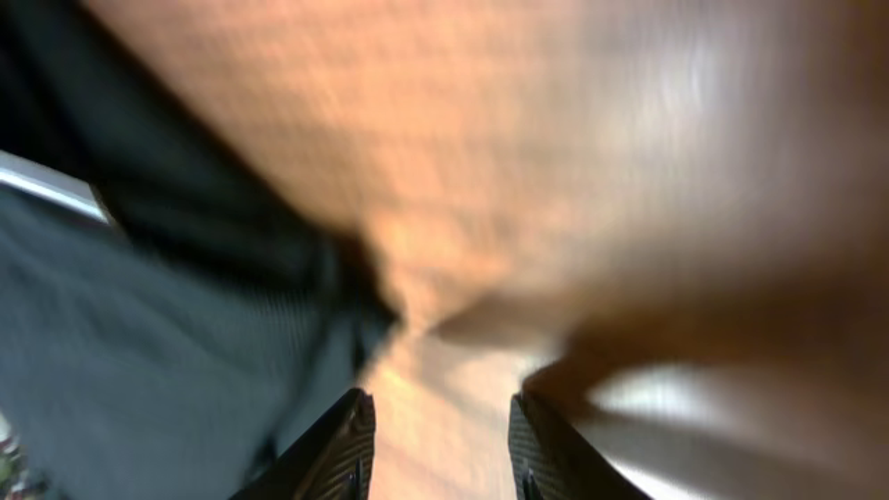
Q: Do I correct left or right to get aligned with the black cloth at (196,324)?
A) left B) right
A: A
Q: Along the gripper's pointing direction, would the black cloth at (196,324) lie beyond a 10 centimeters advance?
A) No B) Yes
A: A
